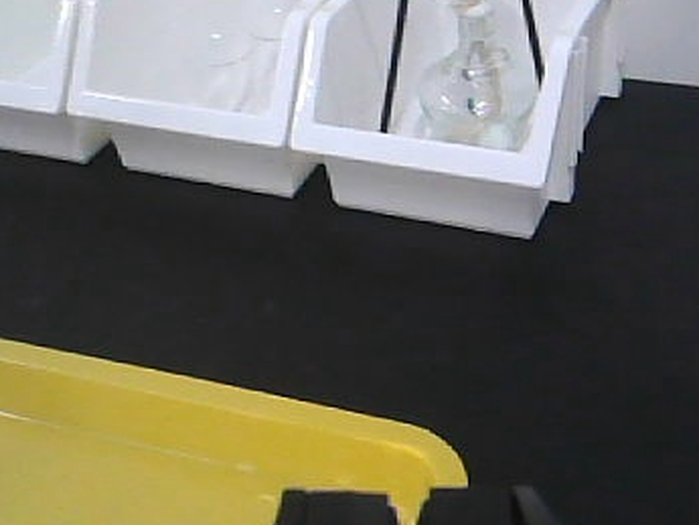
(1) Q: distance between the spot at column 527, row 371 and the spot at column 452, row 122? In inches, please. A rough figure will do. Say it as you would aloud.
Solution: Eight inches
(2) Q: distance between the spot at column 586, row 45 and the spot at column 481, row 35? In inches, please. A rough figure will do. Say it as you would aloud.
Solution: Three inches
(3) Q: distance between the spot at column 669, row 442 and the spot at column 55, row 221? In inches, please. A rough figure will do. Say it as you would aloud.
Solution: Sixteen inches
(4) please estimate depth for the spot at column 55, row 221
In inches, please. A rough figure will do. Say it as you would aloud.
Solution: Twenty-six inches
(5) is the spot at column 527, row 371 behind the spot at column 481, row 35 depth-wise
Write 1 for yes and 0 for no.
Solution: 0
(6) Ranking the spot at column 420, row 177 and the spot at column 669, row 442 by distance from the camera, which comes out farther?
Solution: The spot at column 420, row 177
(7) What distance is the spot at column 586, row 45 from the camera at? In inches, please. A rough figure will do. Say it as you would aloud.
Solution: Twenty-two inches
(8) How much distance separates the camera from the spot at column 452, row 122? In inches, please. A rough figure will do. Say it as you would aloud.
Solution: Twenty-six inches
